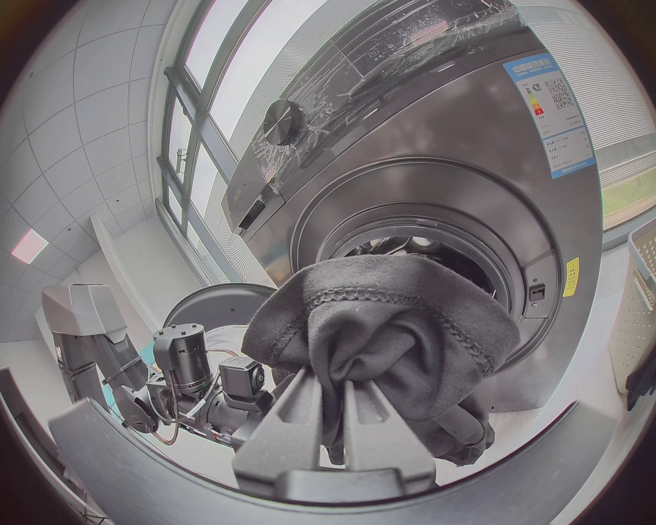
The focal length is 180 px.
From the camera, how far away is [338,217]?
241 millimetres

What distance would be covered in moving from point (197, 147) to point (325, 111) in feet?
6.810

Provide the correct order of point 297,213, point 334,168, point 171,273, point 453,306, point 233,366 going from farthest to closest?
point 171,273
point 297,213
point 334,168
point 233,366
point 453,306

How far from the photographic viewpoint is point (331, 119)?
155mm

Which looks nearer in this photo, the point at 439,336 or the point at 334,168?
the point at 439,336

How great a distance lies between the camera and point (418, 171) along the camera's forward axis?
154mm

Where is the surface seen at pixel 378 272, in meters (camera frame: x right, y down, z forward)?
(0.019, 0.004, 0.065)

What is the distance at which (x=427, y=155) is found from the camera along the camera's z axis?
5.49 inches

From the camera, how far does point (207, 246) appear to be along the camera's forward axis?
2.299 meters

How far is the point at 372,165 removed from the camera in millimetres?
173

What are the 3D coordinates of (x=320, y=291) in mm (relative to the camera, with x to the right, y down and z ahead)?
(-3, 11, 67)

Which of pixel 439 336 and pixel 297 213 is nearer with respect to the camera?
pixel 439 336

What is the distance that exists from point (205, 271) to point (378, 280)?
3858mm

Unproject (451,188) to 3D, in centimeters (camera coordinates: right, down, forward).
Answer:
(12.2, -7.3, 14.7)

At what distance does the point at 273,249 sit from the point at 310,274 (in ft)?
0.997

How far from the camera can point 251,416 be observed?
11.4 cm

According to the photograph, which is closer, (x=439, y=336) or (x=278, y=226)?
(x=439, y=336)

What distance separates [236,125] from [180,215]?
2.534 meters

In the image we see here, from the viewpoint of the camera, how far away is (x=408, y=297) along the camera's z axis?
0.209 feet

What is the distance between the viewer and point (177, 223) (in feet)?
9.375

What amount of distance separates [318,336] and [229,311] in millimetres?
335

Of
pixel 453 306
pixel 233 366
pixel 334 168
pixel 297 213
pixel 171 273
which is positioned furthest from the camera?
pixel 171 273

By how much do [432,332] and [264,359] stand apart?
0.074 meters
